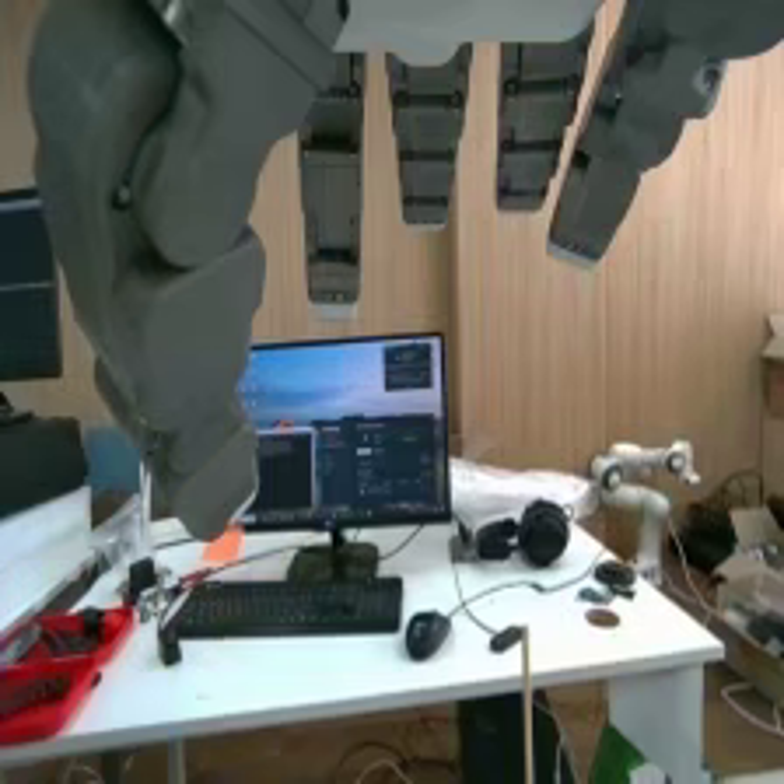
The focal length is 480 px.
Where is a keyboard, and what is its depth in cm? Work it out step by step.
Location: (211, 610)
Edges: (179, 611), (400, 606)
Apparent span = sqrt((400 - 179)**2 + (611 - 606)**2) = 221 px
Actual span ~ 43.3 cm
Distance = focal length * actual span / apparent span = 480 * 43.3 / 221 = 94.0 cm
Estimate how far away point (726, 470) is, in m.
2.88
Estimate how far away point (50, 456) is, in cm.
115.6
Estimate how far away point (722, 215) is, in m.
2.78
